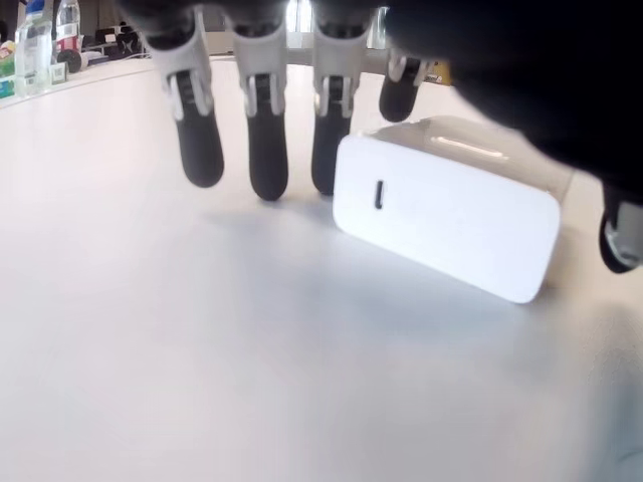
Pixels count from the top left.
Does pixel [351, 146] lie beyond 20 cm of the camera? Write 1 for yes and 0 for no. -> 0
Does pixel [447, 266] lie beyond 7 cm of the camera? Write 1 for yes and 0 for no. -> 1
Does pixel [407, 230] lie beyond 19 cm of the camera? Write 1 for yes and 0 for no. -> 0
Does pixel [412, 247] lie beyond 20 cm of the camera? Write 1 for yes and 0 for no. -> 0
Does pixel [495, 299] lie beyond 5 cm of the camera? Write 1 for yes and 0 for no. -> 1
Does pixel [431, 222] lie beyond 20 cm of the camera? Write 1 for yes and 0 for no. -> 0
